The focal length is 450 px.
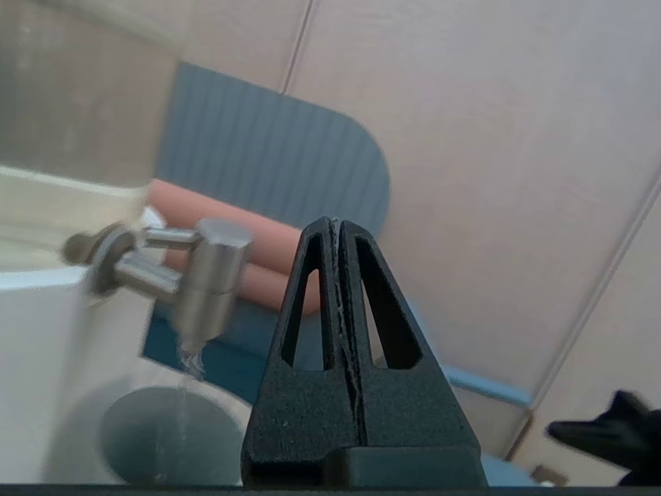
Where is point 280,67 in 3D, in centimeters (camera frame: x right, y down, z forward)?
(-11.6, -41.3, 102.6)

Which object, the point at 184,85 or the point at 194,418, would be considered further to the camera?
the point at 184,85

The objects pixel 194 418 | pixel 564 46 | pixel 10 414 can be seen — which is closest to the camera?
pixel 10 414

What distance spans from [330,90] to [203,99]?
0.301 metres

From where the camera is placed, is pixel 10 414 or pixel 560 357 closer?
pixel 10 414

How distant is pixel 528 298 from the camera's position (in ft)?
3.609

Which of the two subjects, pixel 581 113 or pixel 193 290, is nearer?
pixel 193 290

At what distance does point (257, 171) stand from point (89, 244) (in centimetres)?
91.0

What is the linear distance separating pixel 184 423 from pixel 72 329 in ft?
0.318

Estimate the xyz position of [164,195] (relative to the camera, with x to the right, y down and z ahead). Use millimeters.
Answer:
(-407, -128, 1066)

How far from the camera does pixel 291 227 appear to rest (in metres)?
1.096

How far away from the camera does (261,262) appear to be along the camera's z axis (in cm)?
109.5

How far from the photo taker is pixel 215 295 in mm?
189

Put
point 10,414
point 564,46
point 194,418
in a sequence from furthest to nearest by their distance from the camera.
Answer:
1. point 564,46
2. point 194,418
3. point 10,414

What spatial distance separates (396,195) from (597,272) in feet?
1.588

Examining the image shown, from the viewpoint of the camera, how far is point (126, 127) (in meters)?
0.201

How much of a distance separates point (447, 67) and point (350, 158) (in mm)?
279

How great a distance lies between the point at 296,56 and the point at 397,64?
0.226m

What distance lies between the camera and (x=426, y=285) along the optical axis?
3.676ft

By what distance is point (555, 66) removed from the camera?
3.197 ft

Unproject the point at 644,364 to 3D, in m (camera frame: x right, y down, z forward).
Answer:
(0.728, 0.272, 1.108)

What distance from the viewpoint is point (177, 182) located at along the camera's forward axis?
110.5cm

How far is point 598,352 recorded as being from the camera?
1112 millimetres
